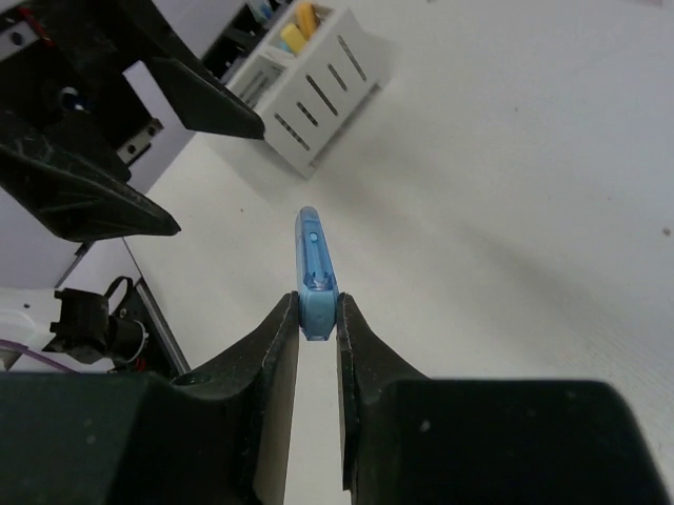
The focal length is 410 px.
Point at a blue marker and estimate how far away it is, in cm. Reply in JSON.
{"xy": [314, 258], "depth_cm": 15.2}
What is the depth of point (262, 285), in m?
0.57
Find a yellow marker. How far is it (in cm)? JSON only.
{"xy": [305, 19], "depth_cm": 53.6}
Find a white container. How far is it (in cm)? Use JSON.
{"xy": [316, 101], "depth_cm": 53.7}
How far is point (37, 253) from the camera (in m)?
0.79
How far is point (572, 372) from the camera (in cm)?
36.2
